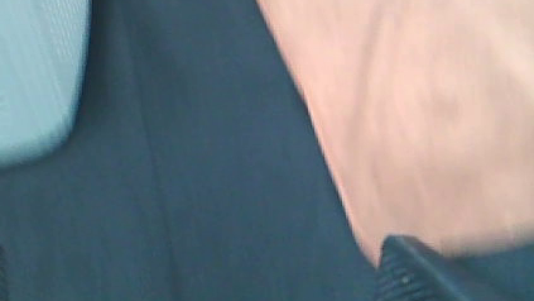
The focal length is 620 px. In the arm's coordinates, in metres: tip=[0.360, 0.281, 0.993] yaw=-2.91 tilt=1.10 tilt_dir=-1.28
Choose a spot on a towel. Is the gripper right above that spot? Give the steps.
Towel: at (419, 46)
Going straight down, the gripper lands: below the image
Error right in the image ≈ 0.168 m
Error up in the image ≈ 0.329 m
Image right, in the arm's axes = (cos(yaw), sin(yaw)) = (cos(-2.91), sin(-2.91)) = (-0.973, -0.230)
Image up, in the arm's axes = (-sin(yaw), cos(yaw)) = (0.230, -0.973)
Move = error right · image right + error up · image up = 0.168 · (-0.973, -0.230) + 0.329 · (0.230, -0.973) = (-0.088, -0.359) m
Goal = tip + move = (0.360, 0.281) + (-0.088, -0.359) = (0.272, -0.078) m
Distance to move = √((-0.088)² + (-0.359)²) = 0.370 m
Lined up (within 0.02 m)? 0.370 ≥ 0.02, so no
